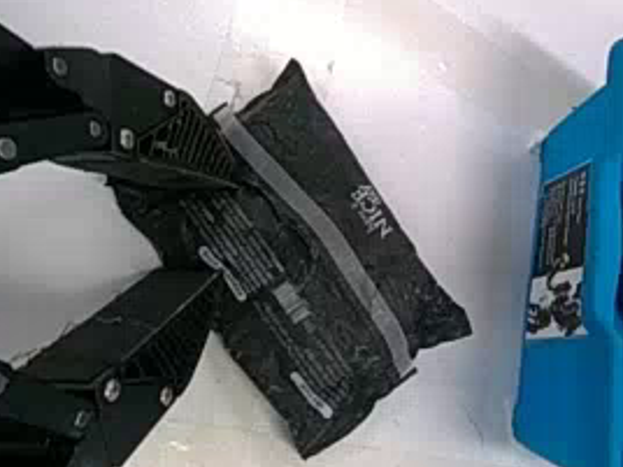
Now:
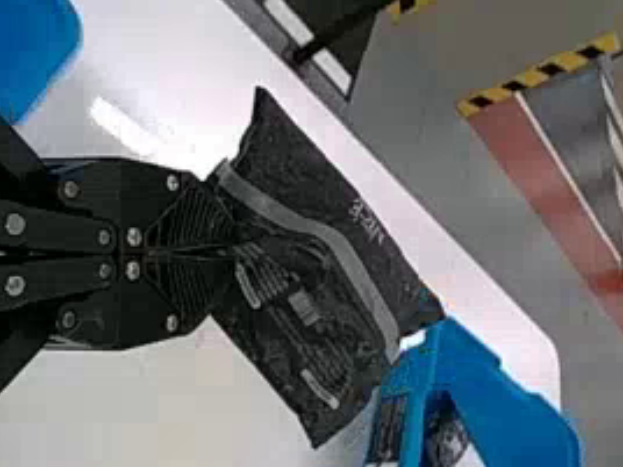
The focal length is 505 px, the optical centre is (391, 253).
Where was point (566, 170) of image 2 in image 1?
out of view
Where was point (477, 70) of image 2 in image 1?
out of view
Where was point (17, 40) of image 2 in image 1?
out of view
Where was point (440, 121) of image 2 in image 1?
out of view
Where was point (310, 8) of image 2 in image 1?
out of view
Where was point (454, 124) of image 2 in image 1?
out of view
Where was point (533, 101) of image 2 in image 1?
out of view
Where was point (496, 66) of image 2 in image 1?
out of view
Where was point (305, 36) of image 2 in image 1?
out of view
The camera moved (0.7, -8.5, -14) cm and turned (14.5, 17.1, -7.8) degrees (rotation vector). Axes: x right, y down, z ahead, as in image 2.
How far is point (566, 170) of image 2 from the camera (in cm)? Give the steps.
In image 1: out of view, so can't triangulate
Depth ≈ 401.1 cm
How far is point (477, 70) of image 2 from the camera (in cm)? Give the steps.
In image 1: out of view, so can't triangulate
Depth ≈ 245.2 cm
